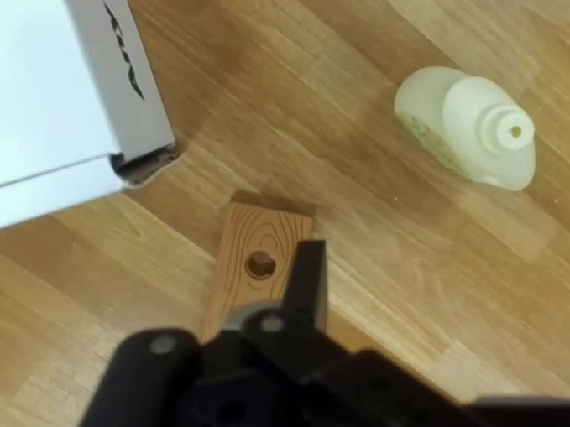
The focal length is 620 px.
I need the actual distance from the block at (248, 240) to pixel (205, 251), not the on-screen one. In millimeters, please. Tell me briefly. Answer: The block at (248, 240) and pixel (205, 251) sit about 22 millimeters from each other.
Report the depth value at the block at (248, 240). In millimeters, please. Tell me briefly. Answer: The depth of the block at (248, 240) is 293 millimeters.
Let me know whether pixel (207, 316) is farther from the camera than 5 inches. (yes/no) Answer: yes
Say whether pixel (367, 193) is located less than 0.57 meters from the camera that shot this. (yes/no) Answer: yes
